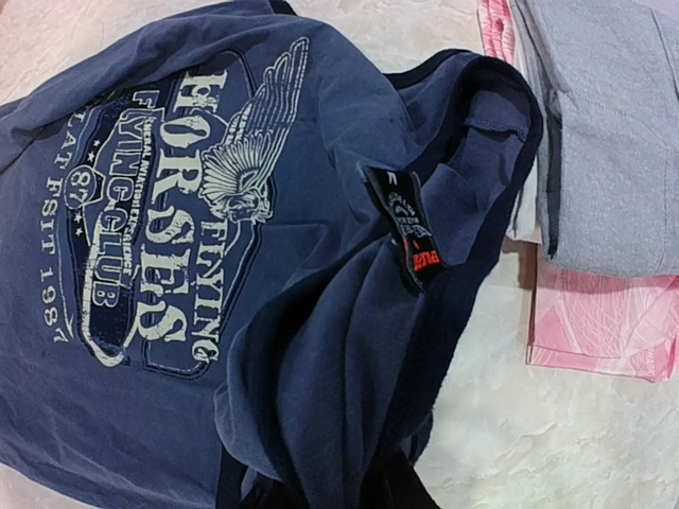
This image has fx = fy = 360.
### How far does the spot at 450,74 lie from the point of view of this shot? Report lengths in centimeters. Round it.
20 cm

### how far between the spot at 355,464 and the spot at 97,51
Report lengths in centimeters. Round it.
38 cm

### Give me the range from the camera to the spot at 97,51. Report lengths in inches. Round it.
10 in

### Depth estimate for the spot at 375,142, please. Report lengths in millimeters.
196 mm

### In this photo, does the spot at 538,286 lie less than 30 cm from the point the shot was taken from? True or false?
true

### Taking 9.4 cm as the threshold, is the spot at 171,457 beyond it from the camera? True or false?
true

